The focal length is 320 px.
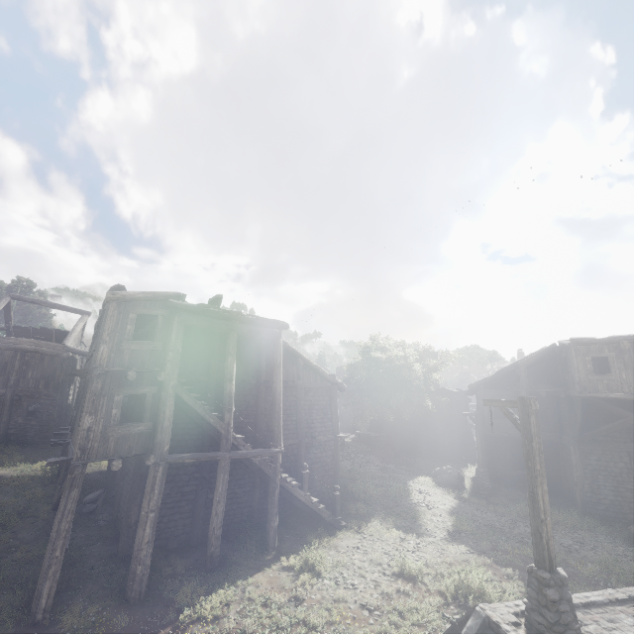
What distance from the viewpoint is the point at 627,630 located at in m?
6.81

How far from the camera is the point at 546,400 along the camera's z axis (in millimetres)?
21500

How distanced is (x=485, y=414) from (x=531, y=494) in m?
17.7

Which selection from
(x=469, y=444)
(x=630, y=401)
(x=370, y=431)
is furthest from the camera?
(x=370, y=431)

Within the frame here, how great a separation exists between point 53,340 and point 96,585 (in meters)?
23.5

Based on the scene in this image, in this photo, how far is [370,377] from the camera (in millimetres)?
29125

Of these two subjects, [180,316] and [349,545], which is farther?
[349,545]

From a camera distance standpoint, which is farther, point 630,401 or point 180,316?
point 630,401

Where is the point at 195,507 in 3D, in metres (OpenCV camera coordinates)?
(-5.01, 7.88, 13.09)

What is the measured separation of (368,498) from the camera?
1762 cm

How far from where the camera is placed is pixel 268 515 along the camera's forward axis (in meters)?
12.8

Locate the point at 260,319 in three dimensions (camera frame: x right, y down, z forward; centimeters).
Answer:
(-245, 11, 1366)

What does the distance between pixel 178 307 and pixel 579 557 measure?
19275 mm

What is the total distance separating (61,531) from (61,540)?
0.78 feet

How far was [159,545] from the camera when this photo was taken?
479 inches

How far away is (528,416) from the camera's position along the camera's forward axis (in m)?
7.36

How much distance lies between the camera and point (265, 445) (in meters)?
15.2

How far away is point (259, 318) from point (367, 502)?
1193 cm

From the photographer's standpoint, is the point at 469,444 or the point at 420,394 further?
the point at 469,444

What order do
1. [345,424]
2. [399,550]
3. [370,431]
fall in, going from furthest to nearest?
[345,424], [370,431], [399,550]

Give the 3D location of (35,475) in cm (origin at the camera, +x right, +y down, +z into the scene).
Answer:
(-1416, 794, 1592)

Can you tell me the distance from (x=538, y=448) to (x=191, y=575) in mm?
11514

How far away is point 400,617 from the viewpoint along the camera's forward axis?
9156 millimetres
